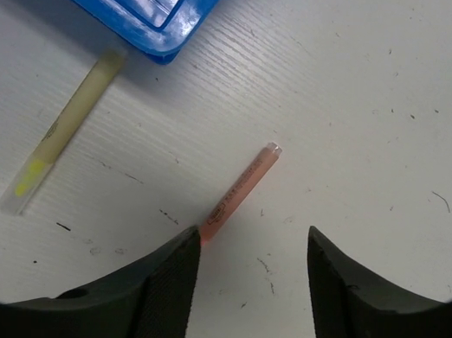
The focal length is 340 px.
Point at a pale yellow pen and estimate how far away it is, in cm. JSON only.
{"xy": [29, 178], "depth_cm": 19.8}
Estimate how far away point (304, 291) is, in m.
0.276
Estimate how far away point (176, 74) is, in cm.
20.9
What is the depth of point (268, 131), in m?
0.233
